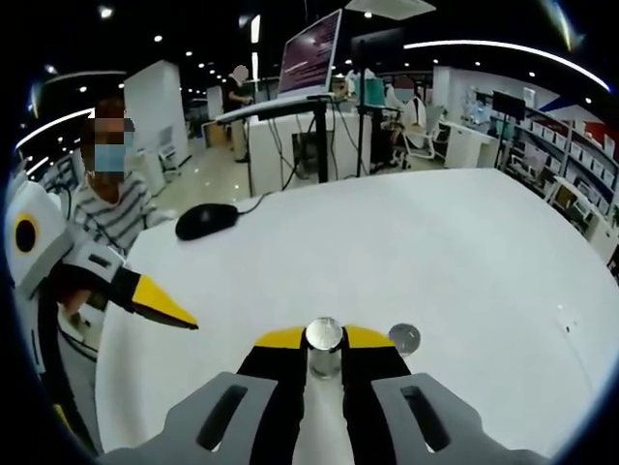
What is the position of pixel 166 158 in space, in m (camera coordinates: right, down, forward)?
(-2.539, -1.297, 2.528)

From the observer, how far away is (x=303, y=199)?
359 millimetres

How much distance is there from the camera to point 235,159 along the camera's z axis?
3.207 meters

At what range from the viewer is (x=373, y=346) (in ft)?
0.260

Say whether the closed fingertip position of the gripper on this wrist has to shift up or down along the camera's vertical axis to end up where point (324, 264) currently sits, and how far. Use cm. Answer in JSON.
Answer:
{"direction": "up", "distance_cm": 2.9}

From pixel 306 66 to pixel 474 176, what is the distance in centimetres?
58.5

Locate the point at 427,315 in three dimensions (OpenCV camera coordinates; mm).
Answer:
(105, 77, 170)

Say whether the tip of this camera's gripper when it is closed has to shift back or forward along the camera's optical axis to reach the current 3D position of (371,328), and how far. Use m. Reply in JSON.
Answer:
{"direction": "forward", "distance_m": 0.040}

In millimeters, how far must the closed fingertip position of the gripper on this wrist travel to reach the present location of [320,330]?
22

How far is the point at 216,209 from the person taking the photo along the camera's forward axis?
0.955 ft

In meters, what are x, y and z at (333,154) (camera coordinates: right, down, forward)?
(0.132, -0.783, 1.852)

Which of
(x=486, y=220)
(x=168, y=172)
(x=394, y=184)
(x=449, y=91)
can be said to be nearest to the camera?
(x=486, y=220)

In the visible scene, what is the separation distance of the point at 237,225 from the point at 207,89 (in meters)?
5.531

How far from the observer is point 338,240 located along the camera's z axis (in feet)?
0.870

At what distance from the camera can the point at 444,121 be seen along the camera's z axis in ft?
8.695

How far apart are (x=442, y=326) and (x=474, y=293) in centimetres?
6.9

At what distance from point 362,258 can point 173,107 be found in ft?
14.339

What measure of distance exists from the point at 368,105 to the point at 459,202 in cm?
147.9

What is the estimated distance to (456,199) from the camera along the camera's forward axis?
35.8cm

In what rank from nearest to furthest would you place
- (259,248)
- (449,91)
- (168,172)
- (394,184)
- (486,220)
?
(259,248) → (486,220) → (394,184) → (168,172) → (449,91)

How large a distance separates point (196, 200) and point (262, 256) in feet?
7.739

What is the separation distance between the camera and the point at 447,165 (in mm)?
2834

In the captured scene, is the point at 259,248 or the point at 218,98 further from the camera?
the point at 218,98

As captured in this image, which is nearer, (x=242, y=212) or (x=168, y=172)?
(x=242, y=212)

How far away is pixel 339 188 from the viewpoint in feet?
1.278

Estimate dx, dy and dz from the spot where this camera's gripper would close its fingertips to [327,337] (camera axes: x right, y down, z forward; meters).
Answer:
(0.000, -0.007, -0.023)

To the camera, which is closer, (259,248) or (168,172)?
(259,248)
